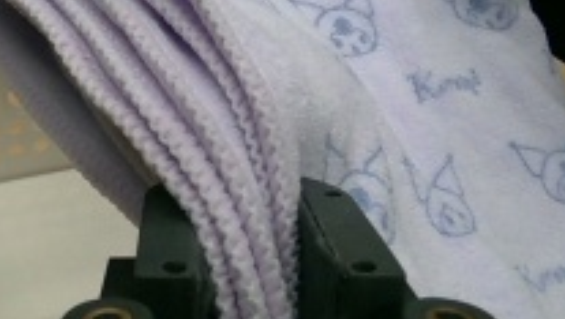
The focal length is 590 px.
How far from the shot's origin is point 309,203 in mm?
96

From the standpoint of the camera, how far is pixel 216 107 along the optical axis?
0.093m

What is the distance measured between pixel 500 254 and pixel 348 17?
0.258 ft

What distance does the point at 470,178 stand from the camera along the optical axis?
0.178 metres

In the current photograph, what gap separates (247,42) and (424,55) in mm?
100

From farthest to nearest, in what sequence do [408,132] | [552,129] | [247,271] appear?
[552,129] > [408,132] > [247,271]

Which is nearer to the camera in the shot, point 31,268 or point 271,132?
point 271,132

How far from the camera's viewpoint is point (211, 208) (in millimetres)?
86

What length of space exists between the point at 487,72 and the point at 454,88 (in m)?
0.015

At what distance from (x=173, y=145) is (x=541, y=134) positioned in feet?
0.468

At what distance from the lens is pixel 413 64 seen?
18.4 centimetres

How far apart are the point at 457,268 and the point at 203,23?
0.310 ft

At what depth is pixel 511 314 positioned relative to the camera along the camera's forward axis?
5.99 inches

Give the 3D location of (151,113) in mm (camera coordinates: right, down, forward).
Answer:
(-19, -7, 86)

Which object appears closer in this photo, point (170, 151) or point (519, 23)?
point (170, 151)

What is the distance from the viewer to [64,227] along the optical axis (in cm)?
32.0

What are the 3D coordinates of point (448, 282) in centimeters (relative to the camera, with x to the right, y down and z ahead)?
(4.0, 3.0, 15.1)

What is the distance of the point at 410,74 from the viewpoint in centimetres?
18.3

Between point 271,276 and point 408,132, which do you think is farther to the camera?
point 408,132

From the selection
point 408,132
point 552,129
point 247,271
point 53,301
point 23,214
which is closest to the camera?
point 247,271

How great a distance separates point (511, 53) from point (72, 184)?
25.1 centimetres

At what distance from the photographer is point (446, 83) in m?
0.187

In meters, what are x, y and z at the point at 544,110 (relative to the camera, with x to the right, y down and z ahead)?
(0.079, -0.015, 0.199)
